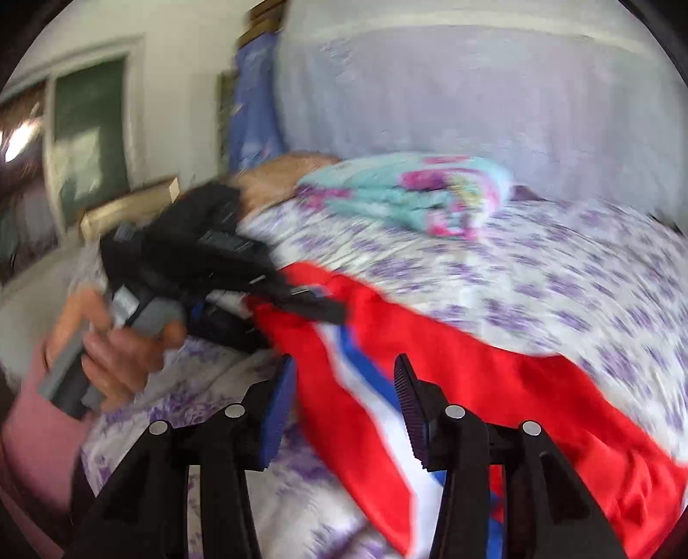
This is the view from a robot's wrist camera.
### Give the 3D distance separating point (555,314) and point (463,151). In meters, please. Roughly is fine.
Estimated: 0.64 meters.

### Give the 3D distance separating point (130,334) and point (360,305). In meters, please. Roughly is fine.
Estimated: 0.18 meters.

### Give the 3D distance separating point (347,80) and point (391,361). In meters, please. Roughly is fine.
Estimated: 0.98 meters.

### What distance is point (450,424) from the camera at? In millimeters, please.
Around 67 millimeters.

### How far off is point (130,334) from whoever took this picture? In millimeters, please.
I'd estimate 120 millimeters.

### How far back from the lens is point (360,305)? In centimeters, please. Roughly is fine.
The camera is 23 centimeters from point (360,305).

